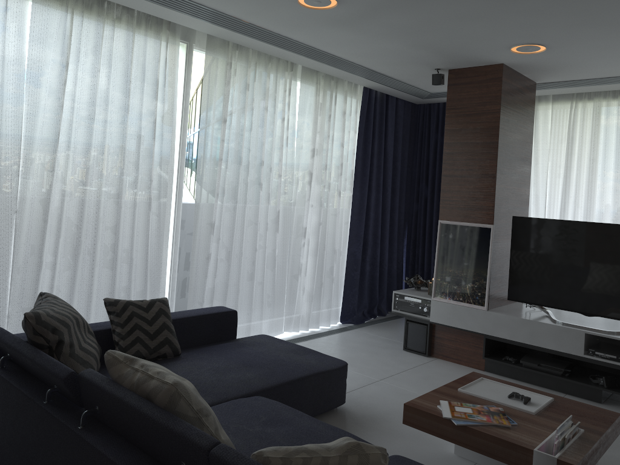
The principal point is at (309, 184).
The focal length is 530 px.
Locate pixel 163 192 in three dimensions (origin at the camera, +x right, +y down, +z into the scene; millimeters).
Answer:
(-1115, 57, 4077)

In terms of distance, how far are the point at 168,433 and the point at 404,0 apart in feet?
8.66

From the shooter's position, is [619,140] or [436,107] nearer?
[619,140]

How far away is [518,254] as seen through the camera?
442 centimetres

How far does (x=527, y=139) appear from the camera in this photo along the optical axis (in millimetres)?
4911

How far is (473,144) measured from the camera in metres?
4.57

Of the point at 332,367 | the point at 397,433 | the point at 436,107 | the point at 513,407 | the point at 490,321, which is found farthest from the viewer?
the point at 436,107

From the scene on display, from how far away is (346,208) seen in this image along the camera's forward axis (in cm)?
571

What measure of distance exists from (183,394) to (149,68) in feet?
9.09

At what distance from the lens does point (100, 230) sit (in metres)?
3.74

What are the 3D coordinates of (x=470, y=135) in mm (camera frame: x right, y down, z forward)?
(1382, -425, 4598)

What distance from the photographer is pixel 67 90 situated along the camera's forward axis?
3.52 meters

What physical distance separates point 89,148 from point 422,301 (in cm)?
308

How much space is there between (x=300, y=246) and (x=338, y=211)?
2.08 feet

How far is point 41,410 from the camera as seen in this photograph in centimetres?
212

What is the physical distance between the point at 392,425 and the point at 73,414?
191 cm

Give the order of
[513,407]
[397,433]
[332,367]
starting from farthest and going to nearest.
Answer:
[332,367]
[397,433]
[513,407]

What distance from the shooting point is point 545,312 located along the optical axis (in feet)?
14.4

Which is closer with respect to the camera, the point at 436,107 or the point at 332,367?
the point at 332,367

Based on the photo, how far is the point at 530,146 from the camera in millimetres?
4986

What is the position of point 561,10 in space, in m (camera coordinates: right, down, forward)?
(1.51, -1.04, 3.20)

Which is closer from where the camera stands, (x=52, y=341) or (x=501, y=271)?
(x=52, y=341)

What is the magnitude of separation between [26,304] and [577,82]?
480cm
